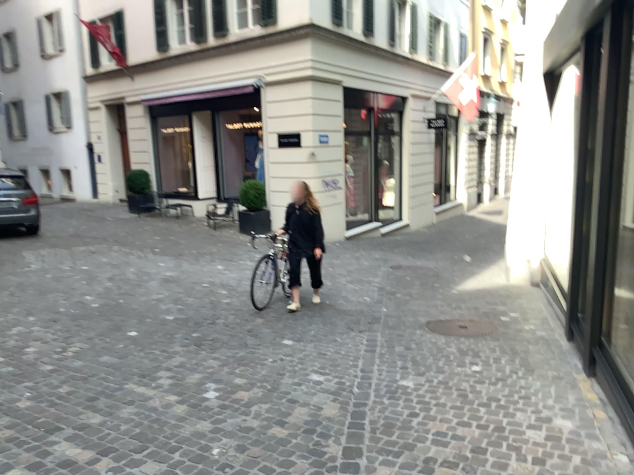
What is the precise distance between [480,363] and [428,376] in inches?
19.8

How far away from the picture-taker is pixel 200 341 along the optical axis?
489cm

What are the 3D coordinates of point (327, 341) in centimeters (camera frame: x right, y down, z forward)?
(15, 99, 500)

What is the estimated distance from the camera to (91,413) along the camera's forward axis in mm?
3314

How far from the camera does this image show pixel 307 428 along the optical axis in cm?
319

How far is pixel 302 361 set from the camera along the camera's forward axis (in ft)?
14.5

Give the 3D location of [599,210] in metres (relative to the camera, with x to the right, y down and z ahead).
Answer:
(2.05, -0.20, 3.73)

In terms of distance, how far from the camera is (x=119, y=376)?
3973 mm

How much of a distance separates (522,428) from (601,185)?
1795mm

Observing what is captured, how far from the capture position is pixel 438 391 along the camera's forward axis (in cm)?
372

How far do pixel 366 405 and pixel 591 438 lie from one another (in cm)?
134

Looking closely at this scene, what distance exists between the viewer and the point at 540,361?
165 inches

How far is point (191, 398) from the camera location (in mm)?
3598

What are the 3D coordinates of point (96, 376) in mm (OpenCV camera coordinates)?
(-1621, 1044, 3951)

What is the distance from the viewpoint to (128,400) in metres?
3.52
